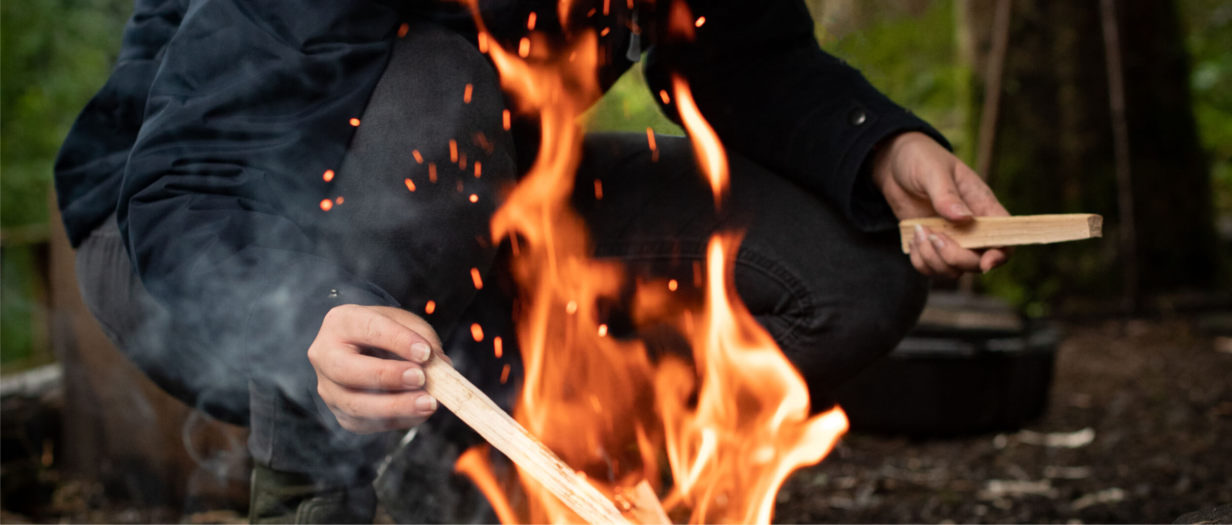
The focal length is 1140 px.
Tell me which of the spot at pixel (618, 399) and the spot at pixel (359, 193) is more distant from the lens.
My answer is the spot at pixel (618, 399).
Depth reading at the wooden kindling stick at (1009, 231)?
Close to 832 mm.
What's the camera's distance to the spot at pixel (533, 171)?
About 958 mm.
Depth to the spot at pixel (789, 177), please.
About 1001 mm from the camera.
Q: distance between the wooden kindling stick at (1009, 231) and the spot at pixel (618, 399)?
approx 348 mm
